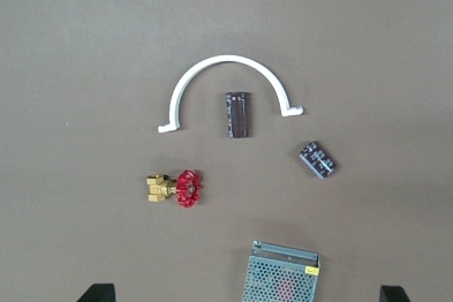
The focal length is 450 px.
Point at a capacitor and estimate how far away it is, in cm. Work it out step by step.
Location: (238, 115)
Edge pixels: (237, 92), (240, 137)
Size in the image = √((240 - 237)² + (137 - 92)²) = 45 px
Actual size ≈ 6.1 cm
Distance = focal length · actual size / size in the image = 450 · 6.1 / 45 = 61.0 cm
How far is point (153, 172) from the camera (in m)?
0.652
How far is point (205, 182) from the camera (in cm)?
65.0
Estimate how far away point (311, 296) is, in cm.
62.7
